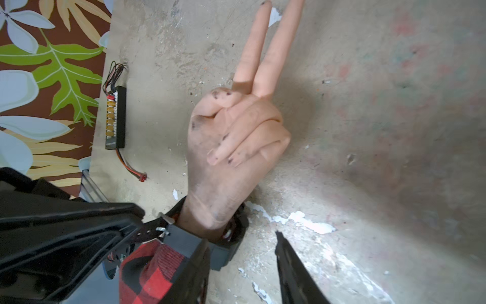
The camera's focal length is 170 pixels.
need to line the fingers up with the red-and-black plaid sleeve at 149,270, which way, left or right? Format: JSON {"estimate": "left"}
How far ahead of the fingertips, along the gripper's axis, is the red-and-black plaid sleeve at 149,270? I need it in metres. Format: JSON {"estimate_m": 0.032}
